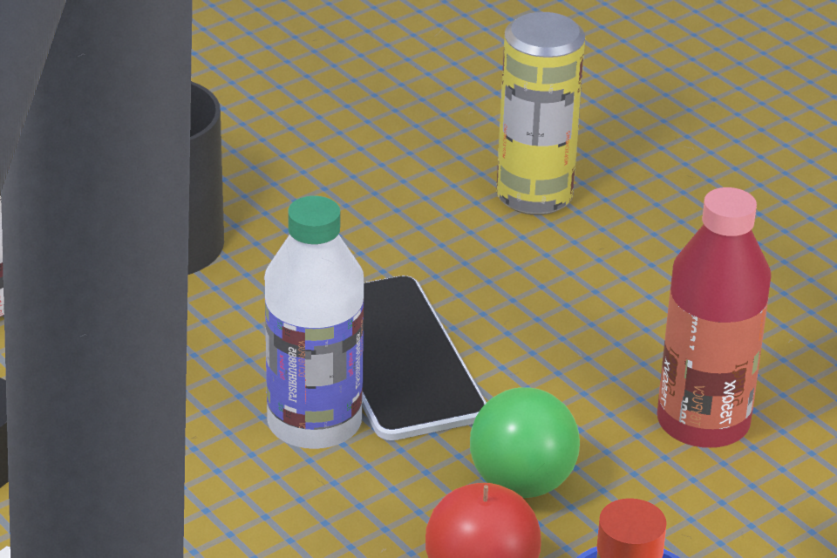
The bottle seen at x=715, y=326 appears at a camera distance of 5 ft.
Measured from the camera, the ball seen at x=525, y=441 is 5 ft away.
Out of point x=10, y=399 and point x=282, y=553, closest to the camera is point x=10, y=399.
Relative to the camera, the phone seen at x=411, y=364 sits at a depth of 5 ft.
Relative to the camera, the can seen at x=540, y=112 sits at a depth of 5 ft.
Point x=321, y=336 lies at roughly 5 ft from the camera.
